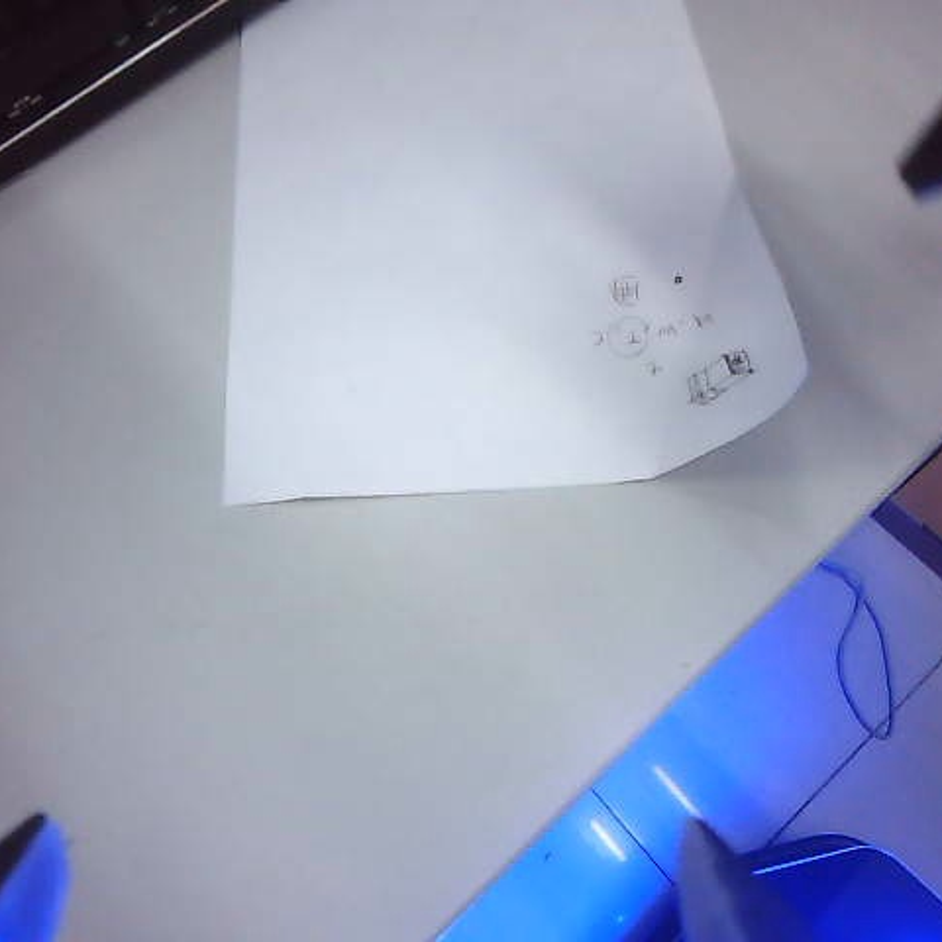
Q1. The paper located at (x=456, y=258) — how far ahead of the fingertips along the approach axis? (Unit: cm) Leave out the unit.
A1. 27.8

